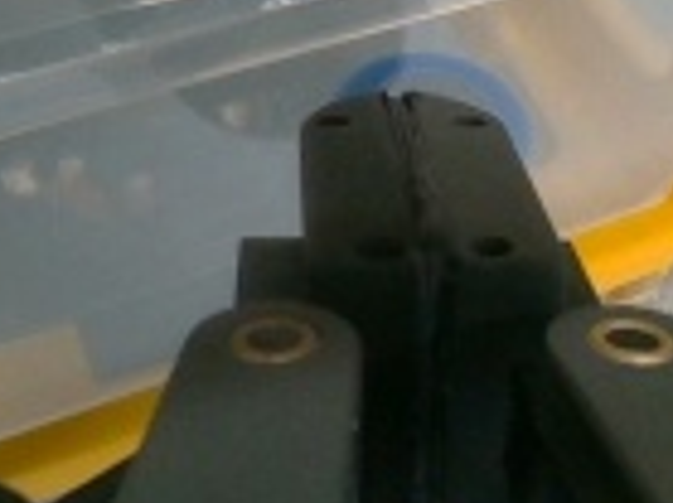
(1) How far away does the spot at (292, 476) sit from the point where this was shot?
a) 68 mm
b) 143 mm
Solution: a
(2) Is the spot at (568, 36) located more distant from the camera compared to the spot at (171, 461)?
a) Yes
b) No
Solution: a
(3) Need to know if the spot at (617, 152) is further from the camera than the spot at (656, 365).
a) No
b) Yes
Solution: b
(4) Is it more than 50 mm from the camera to the spot at (457, 292)?
a) Yes
b) No
Solution: a
(5) What's the z-distance of the spot at (452, 292) from the camera?
a) 91 mm
b) 181 mm
Solution: a
